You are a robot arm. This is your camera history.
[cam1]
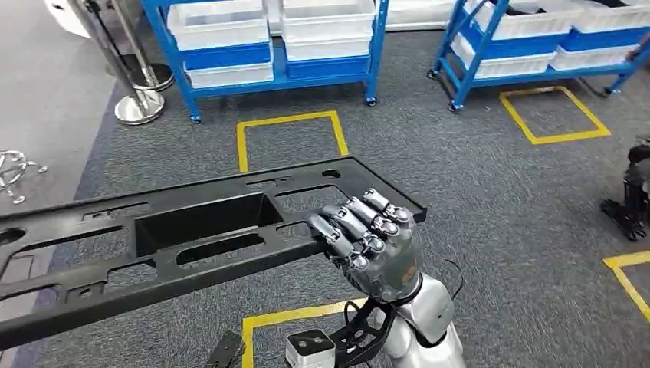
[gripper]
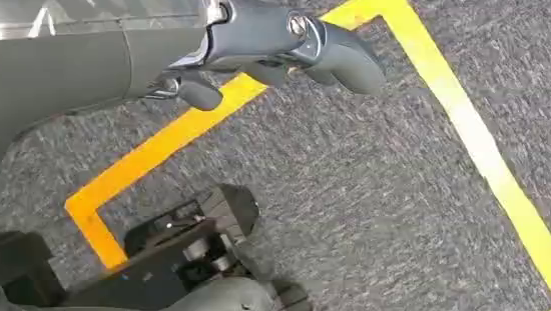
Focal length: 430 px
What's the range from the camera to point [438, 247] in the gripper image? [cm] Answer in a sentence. Point [438, 247] in the gripper image is at a depth of 36.5 centimetres.
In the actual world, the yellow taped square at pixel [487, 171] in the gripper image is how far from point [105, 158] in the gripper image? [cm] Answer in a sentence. A string stretched from the yellow taped square at pixel [487, 171] in the gripper image to point [105, 158] in the gripper image would measure 31.7 centimetres.
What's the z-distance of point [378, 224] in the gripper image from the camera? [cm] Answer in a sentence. Point [378, 224] in the gripper image sits 36.4 centimetres from the camera.
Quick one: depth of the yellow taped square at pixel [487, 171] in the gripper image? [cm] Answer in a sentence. Judging by eye, the yellow taped square at pixel [487, 171] in the gripper image is 35.6 centimetres from the camera.
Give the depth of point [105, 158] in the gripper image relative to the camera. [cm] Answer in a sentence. Point [105, 158] in the gripper image appears at a camera distance of 36.1 centimetres.
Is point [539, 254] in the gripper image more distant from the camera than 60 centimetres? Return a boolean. False
